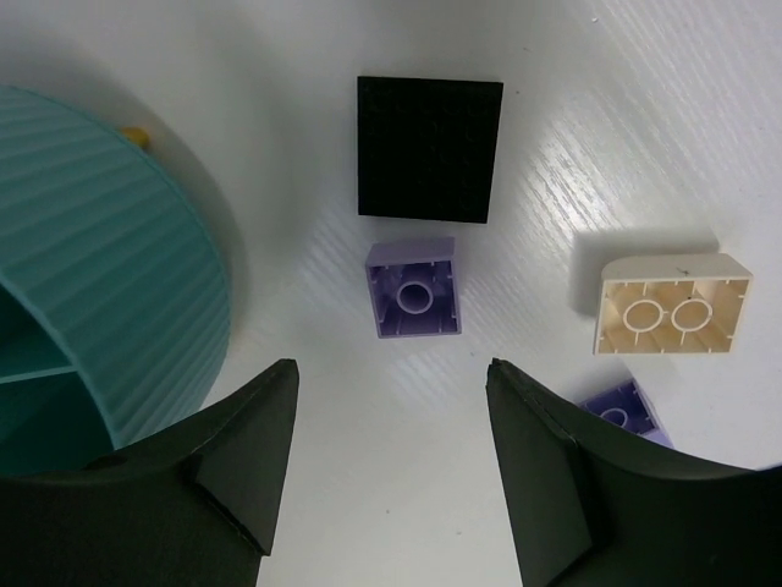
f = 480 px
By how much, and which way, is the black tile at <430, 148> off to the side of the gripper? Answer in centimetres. 1.4 right
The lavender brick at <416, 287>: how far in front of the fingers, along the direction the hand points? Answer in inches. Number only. 1.5
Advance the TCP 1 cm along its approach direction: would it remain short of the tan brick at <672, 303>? Yes.
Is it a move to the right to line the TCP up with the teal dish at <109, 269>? No.
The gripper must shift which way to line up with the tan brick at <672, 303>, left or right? right
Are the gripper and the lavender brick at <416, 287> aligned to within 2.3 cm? Yes.
